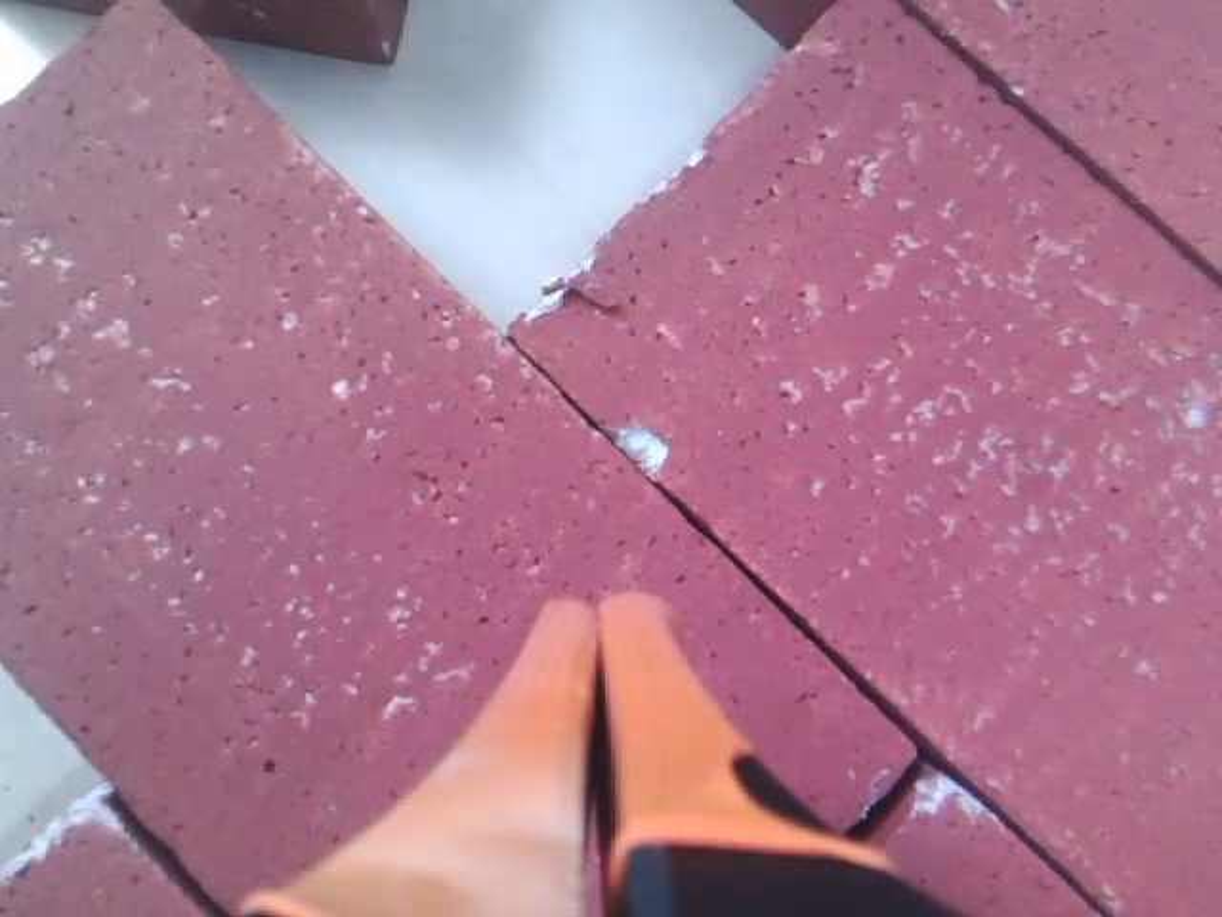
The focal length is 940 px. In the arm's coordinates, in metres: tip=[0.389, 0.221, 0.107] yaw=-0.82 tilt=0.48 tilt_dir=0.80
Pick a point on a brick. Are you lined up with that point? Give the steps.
Brick: pixel (919, 363)
Spot straight below the gripper: (607, 617)
Offset right in the image ~ 0.067 m
Offset up in the image ~ 0.056 m
Image right, in the arm's axes = (cos(yaw), sin(yaw)) = (cos(-0.82), sin(-0.82)) = (0.682, -0.731)
Image up, in the arm's axes = (-sin(yaw), cos(yaw)) = (0.731, 0.682)
Move = offset right * image right + offset up * image up = 0.067 * (0.682, -0.731) + 0.056 * (0.731, 0.682) = (0.087, -0.011) m
Goal = tip + move = (0.389, 0.221) + (0.087, -0.011) = (0.476, 0.210) m
Length of the move = sqrt(0.087**2 + (-0.011)**2) = 0.088 m
Lined up (within 0.02 m)? 0.088 >= 0.02, so no
